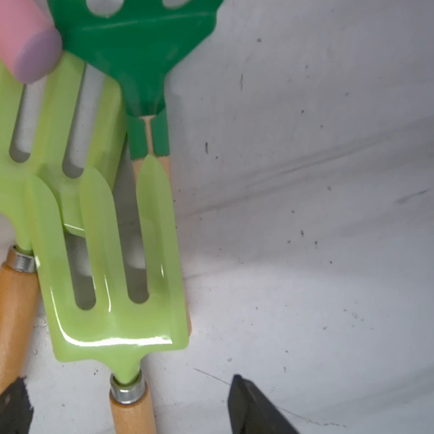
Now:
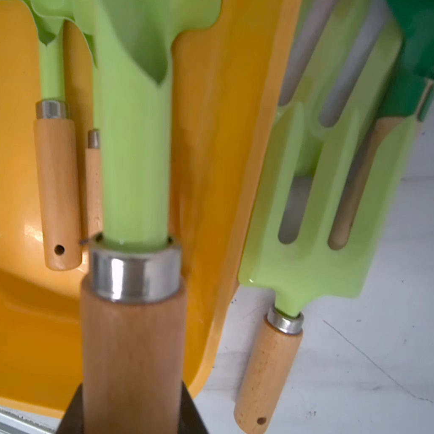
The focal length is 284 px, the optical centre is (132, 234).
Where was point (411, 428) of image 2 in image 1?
out of view
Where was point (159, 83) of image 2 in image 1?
moved
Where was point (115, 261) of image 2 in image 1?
moved
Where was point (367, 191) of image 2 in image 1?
[146, 233]
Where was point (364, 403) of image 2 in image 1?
out of view
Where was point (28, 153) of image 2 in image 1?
out of view
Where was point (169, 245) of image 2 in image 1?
moved
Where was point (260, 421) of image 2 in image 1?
out of view
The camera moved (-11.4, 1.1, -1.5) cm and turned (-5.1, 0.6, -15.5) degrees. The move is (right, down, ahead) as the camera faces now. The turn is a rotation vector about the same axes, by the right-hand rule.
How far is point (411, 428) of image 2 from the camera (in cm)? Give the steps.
Same point in image 1: out of view, so can't triangulate
Depth: about 19.8 cm
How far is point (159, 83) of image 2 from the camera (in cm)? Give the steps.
Same point in image 1: it moved, so can't triangulate
Depth: about 5.0 cm
